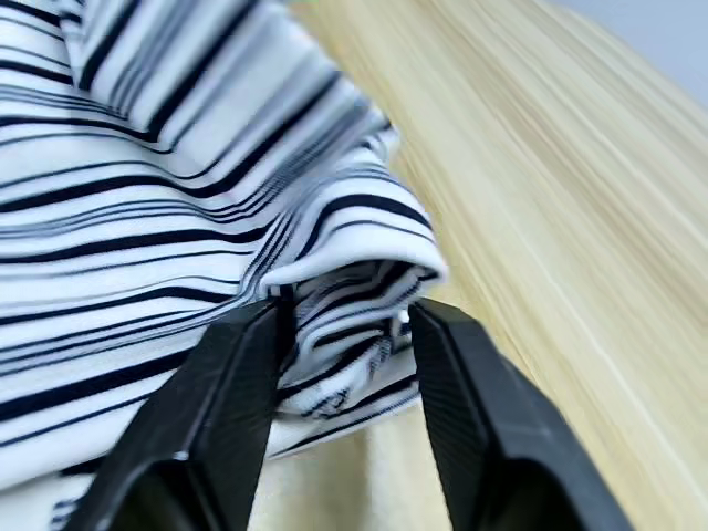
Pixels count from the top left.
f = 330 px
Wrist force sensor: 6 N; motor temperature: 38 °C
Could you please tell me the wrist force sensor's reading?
6 N
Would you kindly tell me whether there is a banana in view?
No, there isn't.
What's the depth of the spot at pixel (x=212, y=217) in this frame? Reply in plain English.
Seen from the camera, the spot at pixel (x=212, y=217) lies at a depth of 12.5 cm.
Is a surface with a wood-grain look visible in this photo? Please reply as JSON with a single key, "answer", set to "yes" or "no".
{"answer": "yes"}
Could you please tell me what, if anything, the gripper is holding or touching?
Striped black-and-white fabric.
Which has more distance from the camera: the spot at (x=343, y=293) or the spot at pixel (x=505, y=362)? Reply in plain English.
Of the spot at pixel (x=505, y=362) and the spot at (x=343, y=293), the camera is farther from the spot at (x=343, y=293).
